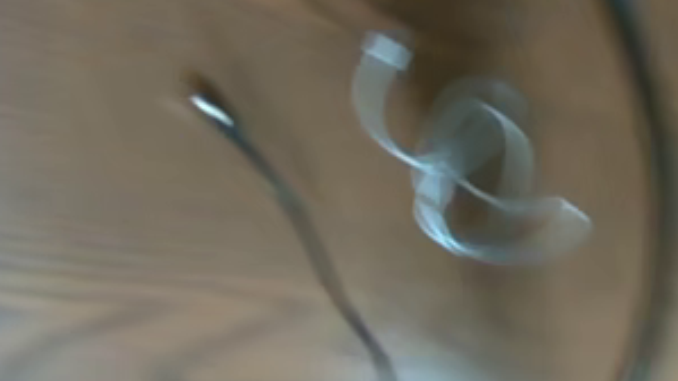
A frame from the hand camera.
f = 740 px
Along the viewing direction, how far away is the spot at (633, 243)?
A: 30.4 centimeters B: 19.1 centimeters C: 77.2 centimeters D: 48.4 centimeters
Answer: C
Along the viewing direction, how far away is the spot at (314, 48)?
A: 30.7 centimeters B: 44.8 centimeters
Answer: B
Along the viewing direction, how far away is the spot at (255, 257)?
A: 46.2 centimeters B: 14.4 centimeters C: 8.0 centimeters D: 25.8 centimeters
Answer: A
